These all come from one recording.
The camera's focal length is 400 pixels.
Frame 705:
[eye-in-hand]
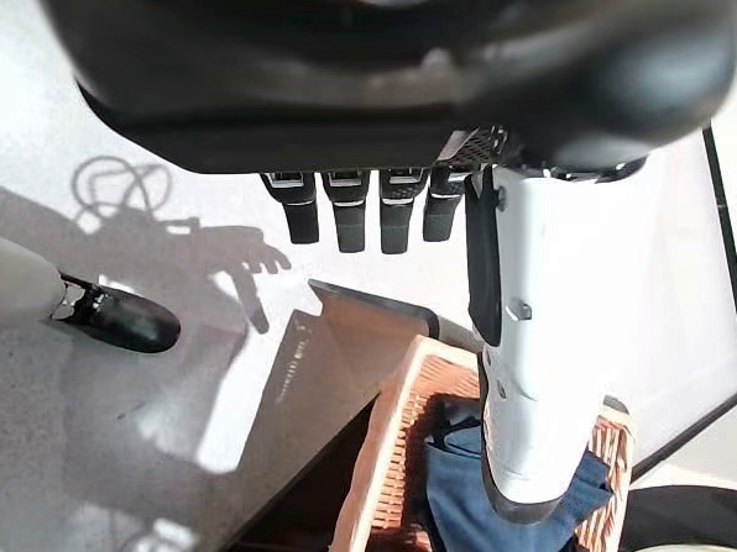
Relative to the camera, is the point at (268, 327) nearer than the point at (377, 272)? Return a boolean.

True

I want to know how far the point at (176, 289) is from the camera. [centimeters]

45.6 cm.

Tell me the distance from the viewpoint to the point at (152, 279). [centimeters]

44.6 cm.

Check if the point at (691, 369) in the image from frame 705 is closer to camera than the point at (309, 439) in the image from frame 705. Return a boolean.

False

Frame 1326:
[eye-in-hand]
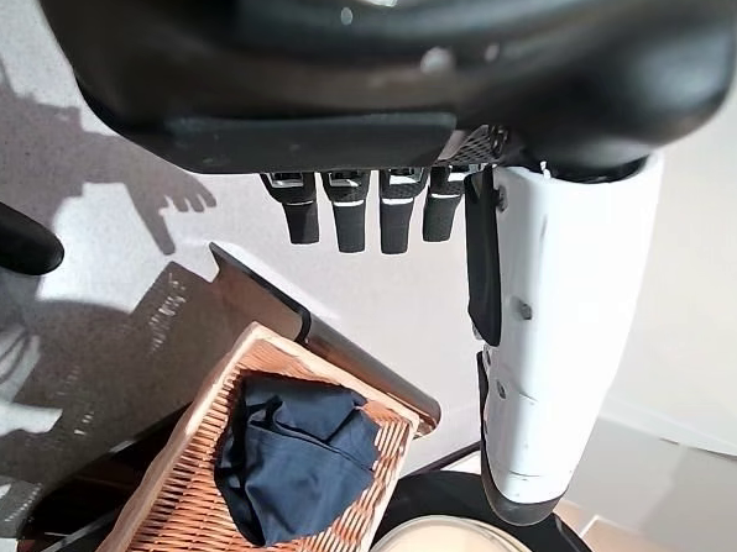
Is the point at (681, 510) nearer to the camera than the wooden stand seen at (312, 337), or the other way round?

The wooden stand seen at (312, 337).

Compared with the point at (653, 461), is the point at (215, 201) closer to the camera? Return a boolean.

True

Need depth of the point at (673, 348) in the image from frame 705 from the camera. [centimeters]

89.9 cm.

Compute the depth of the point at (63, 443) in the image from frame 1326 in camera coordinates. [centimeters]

46.1 cm.

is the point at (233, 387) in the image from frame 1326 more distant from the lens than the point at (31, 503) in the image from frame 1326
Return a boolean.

False

